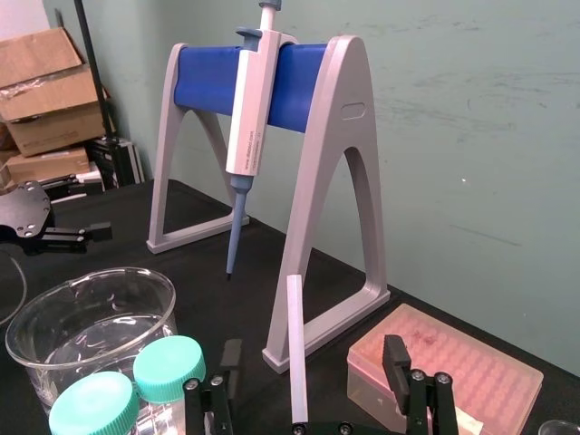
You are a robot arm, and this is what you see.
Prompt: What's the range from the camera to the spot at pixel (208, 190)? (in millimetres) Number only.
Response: 1269

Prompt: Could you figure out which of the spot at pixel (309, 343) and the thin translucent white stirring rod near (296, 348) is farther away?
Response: spot at pixel (309, 343)

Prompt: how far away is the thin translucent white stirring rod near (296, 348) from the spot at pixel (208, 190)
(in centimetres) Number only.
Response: 116.5

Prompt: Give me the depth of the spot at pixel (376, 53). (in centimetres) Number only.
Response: 64.1

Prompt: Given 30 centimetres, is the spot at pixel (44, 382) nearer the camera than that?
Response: yes

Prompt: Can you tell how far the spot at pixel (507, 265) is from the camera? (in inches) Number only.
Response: 23.1

